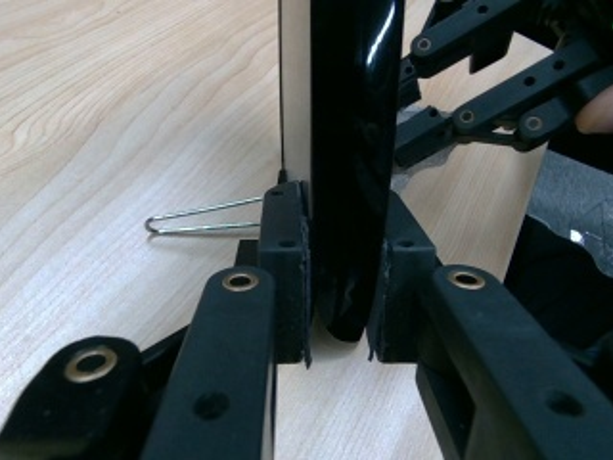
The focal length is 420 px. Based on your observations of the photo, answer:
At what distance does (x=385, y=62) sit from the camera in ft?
0.231

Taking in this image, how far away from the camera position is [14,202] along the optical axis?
0.208m

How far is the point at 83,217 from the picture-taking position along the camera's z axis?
212 mm

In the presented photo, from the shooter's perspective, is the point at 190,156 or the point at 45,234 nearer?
the point at 45,234

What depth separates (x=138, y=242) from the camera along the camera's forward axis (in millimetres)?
211

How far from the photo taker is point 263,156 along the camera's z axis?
0.868 feet

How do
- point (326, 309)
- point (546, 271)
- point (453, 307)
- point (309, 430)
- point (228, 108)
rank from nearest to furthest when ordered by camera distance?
point (453, 307), point (326, 309), point (309, 430), point (228, 108), point (546, 271)

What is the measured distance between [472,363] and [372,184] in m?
0.035

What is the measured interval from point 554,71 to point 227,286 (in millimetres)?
141

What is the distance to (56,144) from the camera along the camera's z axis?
23.4cm

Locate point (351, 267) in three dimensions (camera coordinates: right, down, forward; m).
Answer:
(0.009, 0.008, 0.086)

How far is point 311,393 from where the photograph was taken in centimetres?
18.8

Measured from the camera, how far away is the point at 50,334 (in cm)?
17.7

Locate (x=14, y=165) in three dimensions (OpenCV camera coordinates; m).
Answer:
(-0.158, -0.035, 0.220)

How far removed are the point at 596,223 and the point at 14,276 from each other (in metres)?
1.527

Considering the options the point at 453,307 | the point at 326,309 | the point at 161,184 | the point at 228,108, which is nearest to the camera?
the point at 453,307

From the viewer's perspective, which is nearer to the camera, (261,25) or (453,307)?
(453,307)

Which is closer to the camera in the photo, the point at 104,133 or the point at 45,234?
the point at 45,234

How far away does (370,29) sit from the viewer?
0.068m

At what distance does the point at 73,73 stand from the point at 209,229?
15.1 centimetres

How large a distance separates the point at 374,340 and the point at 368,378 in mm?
118

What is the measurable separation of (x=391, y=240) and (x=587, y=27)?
4.79 inches

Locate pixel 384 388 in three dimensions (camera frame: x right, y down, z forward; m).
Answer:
(0.037, 0.075, 0.197)
